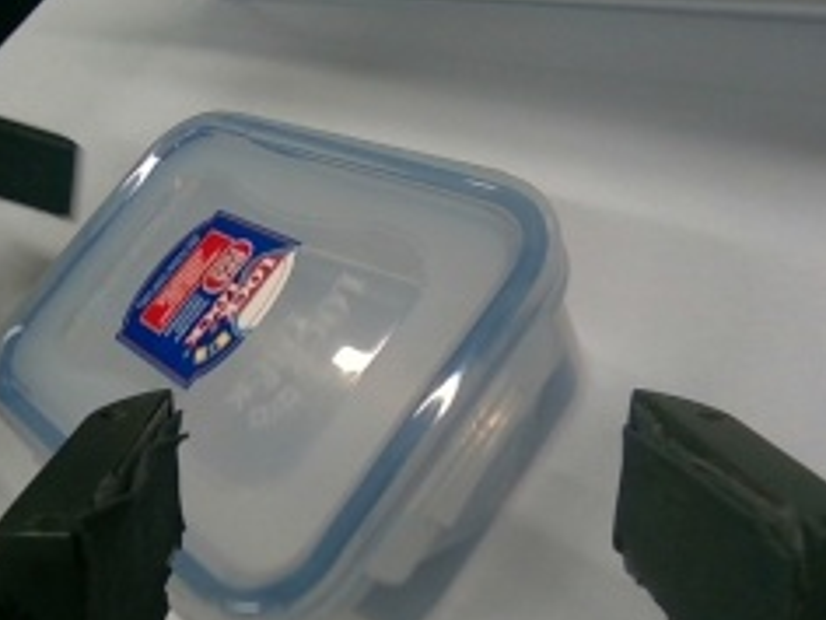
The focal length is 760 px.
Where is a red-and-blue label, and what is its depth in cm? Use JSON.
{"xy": [204, 299], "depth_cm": 15.9}
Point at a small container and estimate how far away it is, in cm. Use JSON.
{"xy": [306, 274], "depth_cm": 14.8}
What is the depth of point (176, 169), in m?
0.19
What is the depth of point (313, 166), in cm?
16.3
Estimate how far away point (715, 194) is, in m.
0.17
